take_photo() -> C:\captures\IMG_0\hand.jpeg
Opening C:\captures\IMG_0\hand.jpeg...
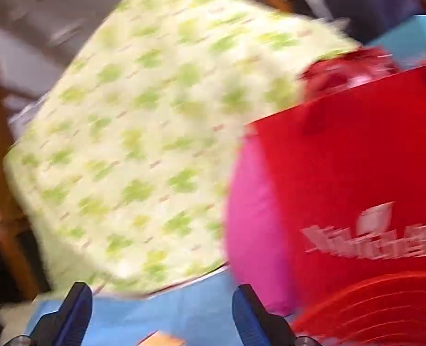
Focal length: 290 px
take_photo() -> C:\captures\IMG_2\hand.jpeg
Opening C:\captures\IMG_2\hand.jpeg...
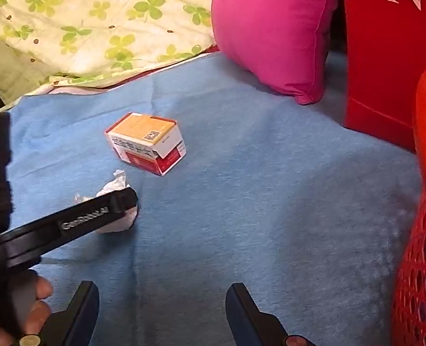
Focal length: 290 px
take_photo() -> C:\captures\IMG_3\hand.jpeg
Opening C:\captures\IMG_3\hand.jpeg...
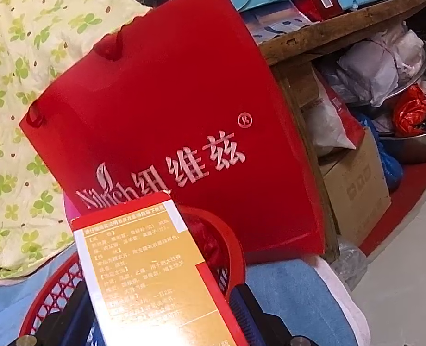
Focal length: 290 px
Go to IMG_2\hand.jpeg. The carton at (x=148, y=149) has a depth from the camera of 12 inches.
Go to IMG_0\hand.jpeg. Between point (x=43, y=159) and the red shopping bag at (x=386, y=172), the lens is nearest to the red shopping bag at (x=386, y=172).
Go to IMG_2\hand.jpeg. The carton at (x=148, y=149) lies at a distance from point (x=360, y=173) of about 9 inches.
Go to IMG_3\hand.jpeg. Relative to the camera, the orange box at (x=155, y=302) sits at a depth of 4 inches.
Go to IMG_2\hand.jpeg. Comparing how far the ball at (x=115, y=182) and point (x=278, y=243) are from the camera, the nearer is point (x=278, y=243).
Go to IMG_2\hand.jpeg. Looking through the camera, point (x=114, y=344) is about 7 inches away.
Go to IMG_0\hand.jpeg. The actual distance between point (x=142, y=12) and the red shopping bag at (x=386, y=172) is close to 51 inches.
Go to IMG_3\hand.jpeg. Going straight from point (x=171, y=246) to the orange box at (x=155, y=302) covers 1 inch.
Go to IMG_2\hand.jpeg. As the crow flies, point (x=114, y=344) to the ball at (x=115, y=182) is 6 inches.
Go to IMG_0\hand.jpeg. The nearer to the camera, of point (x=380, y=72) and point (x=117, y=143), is point (x=380, y=72).
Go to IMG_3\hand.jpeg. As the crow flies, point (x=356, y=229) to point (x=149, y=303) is 33 inches.
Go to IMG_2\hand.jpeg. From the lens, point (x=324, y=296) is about 7 inches away.
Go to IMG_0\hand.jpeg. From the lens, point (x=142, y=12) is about 46 inches away.
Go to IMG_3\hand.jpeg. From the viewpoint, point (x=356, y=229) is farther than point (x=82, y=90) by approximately 21 inches.
